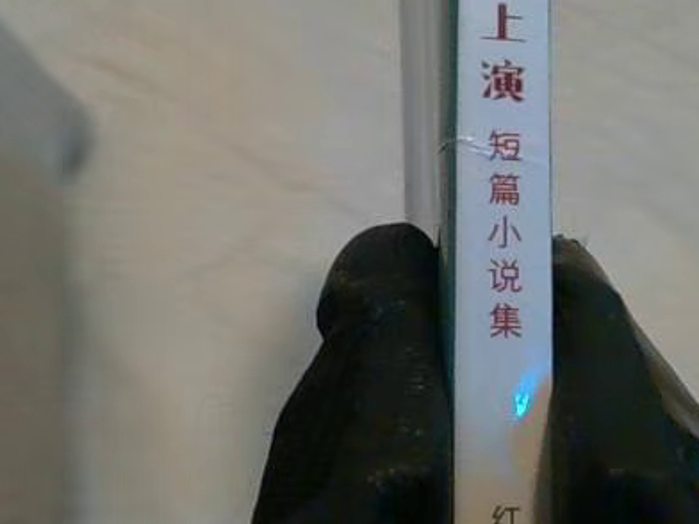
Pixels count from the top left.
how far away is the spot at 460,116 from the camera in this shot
about 71 millimetres
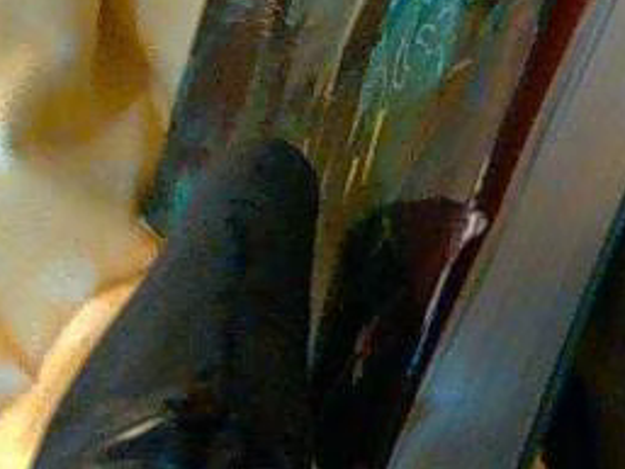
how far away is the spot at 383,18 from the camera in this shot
about 118 millimetres
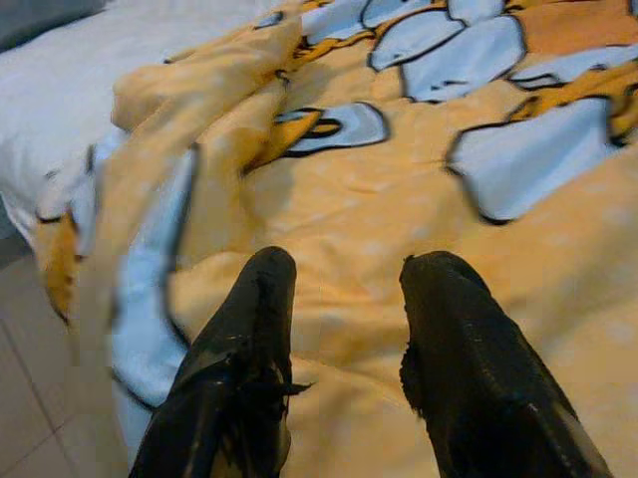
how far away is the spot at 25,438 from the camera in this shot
about 864 millimetres
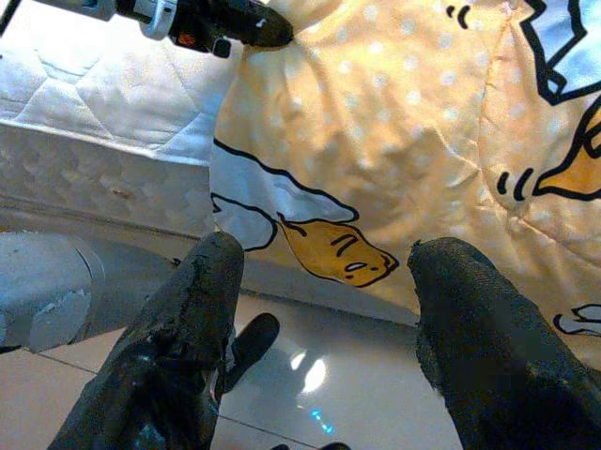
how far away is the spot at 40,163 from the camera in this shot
about 545 millimetres
